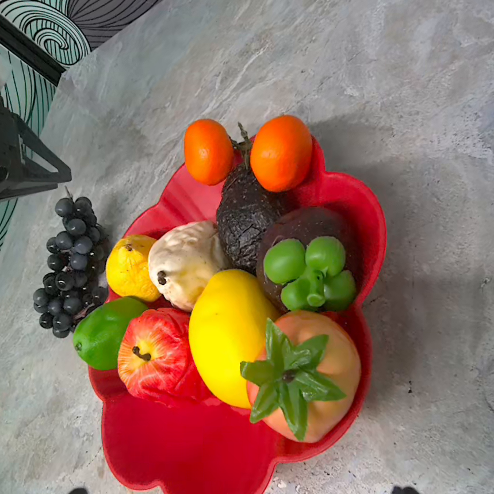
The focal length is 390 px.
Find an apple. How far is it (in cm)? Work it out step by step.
Pixel: (159, 372)
Endpoints: (145, 312), (168, 399)
Span in the image = √((168 − 145)² + (399 − 312)²) = 90 px
Physical span ≈ 5.9 cm
Depth = focal length × physical span / span in the image = 390 × 5.9 / 90 = 25.6 cm
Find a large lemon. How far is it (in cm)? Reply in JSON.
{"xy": [232, 313], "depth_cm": 24.0}
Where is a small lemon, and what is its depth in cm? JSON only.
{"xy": [128, 260], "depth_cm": 31.9}
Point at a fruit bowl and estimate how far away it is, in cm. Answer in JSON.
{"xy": [186, 447], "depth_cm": 27.6}
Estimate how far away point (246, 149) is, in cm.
29.3
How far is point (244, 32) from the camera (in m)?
0.447
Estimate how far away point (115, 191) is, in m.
0.510
